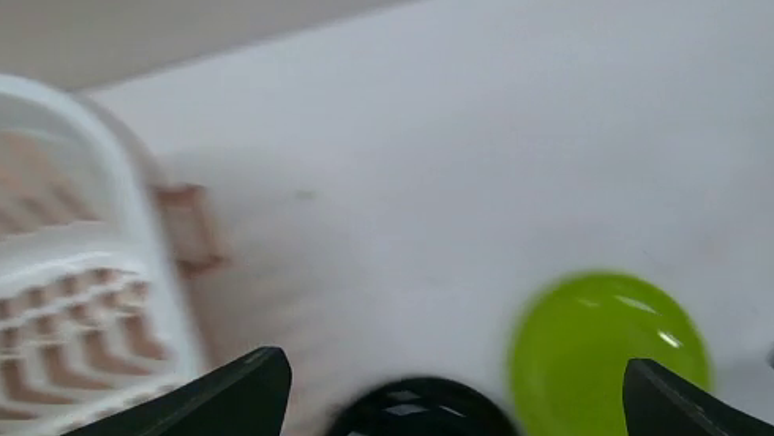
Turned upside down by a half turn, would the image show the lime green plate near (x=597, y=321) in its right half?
no
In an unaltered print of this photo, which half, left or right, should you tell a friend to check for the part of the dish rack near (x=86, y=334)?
left
